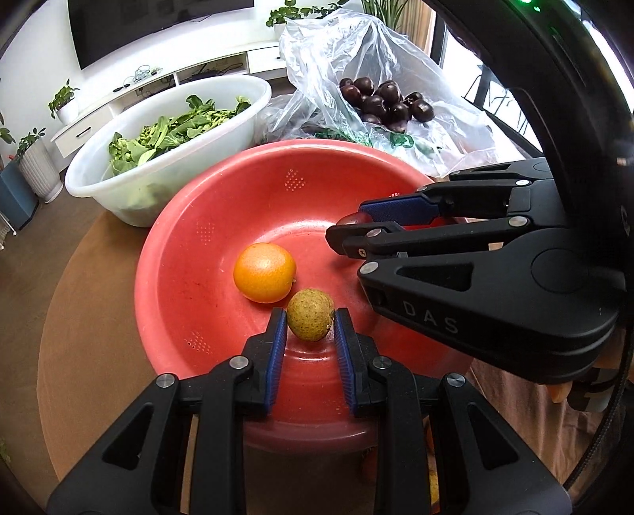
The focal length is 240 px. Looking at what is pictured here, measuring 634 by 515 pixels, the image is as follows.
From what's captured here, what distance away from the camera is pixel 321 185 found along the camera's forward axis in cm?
18.7

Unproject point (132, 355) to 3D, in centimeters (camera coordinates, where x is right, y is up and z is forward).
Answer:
(-13.2, -7.5, 13.5)

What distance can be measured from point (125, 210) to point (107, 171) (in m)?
0.110

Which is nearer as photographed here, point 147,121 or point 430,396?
point 430,396

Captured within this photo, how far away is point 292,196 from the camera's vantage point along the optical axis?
0.190 metres

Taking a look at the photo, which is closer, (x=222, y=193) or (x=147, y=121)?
(x=222, y=193)

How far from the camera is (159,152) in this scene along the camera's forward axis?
18.0 cm

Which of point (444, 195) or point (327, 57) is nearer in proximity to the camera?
point (444, 195)

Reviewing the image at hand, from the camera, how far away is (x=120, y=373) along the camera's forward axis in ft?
0.412

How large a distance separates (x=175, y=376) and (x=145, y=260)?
0.251 feet

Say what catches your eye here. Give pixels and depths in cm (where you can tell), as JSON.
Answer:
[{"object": "round brown table", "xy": [87, 317]}, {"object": "small tan-green fruit", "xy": [310, 319], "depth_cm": 11.1}]

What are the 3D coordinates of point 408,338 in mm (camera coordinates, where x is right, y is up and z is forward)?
(58, -50, 130)

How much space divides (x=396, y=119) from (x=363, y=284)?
0.787ft

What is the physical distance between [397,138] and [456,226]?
5.88 inches

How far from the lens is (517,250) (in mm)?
49

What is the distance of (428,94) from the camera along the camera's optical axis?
0.819 feet

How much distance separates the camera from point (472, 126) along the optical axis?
0.687 ft

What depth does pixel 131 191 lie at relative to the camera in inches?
5.56
